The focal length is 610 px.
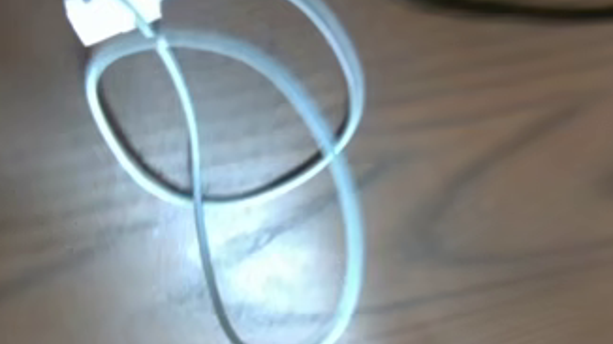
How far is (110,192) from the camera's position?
219mm

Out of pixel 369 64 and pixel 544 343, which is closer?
pixel 369 64

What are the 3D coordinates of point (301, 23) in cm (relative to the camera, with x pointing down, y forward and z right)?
(-4.9, 21.1, -0.1)

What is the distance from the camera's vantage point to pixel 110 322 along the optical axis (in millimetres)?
241

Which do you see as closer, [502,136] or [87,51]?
[87,51]

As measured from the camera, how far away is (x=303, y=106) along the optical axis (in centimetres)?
22.3

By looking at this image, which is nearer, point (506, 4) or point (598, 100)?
point (506, 4)

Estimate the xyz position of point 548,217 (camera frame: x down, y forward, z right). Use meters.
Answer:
(0.021, 0.273, 0.110)

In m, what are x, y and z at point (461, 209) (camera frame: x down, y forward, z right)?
(0.016, 0.259, 0.067)

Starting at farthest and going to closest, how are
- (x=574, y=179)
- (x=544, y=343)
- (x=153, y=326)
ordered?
(x=544, y=343) > (x=574, y=179) > (x=153, y=326)

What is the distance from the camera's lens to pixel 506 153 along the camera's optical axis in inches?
9.93

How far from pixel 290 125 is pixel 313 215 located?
3.9 cm

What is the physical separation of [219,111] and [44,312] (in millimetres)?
103

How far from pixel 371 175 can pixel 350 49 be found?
0.05 meters

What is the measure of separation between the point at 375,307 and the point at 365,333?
15 mm

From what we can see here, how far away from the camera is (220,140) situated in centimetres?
22.1

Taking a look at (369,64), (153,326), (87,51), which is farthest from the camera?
(153,326)

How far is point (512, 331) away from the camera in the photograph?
298mm

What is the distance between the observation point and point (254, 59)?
0.697ft

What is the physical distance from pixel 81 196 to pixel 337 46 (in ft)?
0.34

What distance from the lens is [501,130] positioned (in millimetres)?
248

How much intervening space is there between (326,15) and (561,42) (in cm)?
9.5

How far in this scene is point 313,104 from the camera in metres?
0.22
